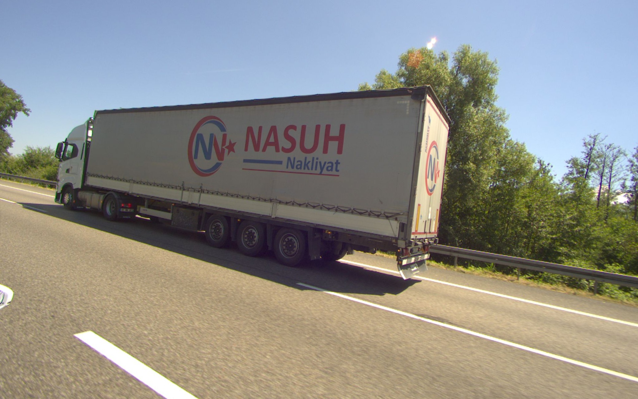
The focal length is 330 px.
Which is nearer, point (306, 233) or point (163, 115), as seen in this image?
point (306, 233)

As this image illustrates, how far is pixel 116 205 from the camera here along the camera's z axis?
12.2 m

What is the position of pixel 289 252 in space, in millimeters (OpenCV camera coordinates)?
(-764, 1032, 8015)

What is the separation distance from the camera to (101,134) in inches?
533

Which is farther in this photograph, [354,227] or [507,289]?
[507,289]

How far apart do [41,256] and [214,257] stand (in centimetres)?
320

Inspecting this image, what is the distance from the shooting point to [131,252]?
23.5 ft

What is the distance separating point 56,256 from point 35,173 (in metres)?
42.2

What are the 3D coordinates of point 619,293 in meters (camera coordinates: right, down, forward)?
(10.29, 2.81, 11.27)

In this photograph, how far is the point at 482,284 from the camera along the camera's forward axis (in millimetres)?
9161

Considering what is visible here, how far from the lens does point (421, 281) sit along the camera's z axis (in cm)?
850

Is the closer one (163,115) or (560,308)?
(560,308)

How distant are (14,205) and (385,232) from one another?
1531 centimetres

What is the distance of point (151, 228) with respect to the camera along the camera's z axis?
472 inches

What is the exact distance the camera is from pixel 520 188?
24231 mm

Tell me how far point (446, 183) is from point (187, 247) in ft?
22.2

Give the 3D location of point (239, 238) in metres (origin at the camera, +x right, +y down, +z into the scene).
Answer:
(-2.21, 0.81, 8.98)

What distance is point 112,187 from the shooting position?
1241 cm

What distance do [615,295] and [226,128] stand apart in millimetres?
13982

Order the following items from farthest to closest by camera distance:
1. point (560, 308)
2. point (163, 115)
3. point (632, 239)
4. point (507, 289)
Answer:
point (632, 239) → point (163, 115) → point (507, 289) → point (560, 308)

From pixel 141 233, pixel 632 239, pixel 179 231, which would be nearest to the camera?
pixel 141 233

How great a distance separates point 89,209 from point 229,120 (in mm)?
8387

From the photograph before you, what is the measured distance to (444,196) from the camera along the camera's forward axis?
6.21 m
